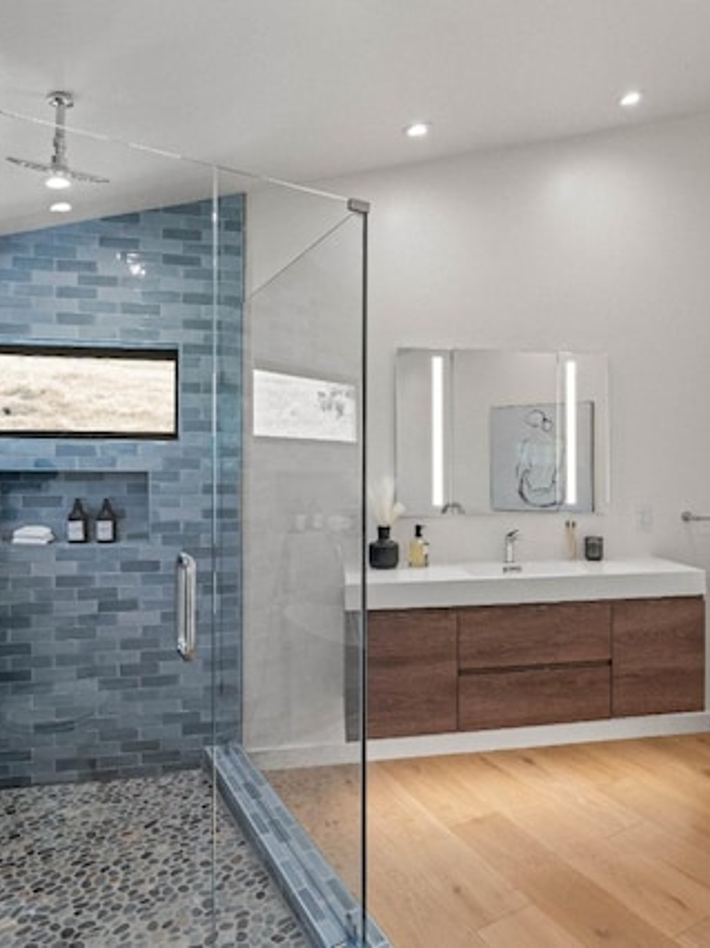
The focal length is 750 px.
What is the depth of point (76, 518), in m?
2.338
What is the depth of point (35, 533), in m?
2.279
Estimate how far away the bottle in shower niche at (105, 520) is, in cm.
237.5
